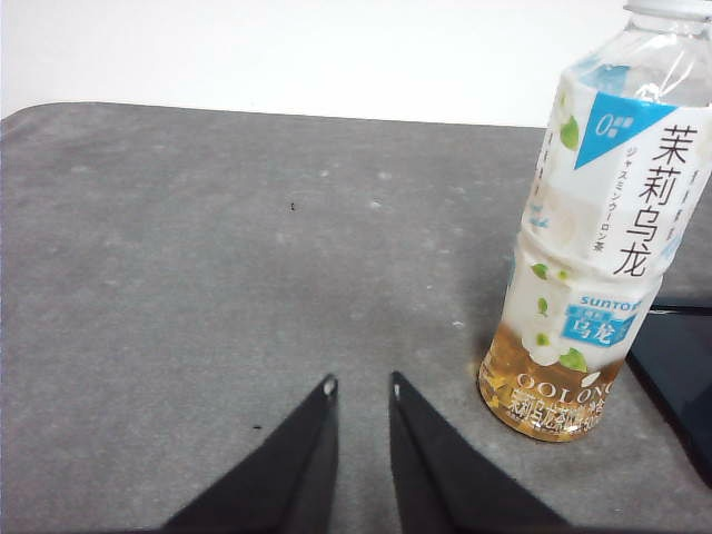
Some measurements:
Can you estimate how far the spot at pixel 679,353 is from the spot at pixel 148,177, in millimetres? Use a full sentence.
The 3D distance between the spot at pixel 148,177 and the spot at pixel 679,353 comes to 472 mm.
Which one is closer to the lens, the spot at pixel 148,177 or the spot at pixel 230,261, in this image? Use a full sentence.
Between the spot at pixel 148,177 and the spot at pixel 230,261, the one closer to the camera is the spot at pixel 230,261.
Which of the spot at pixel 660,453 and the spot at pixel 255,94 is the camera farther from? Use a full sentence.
Out of the spot at pixel 660,453 and the spot at pixel 255,94, the one further from the camera is the spot at pixel 255,94.
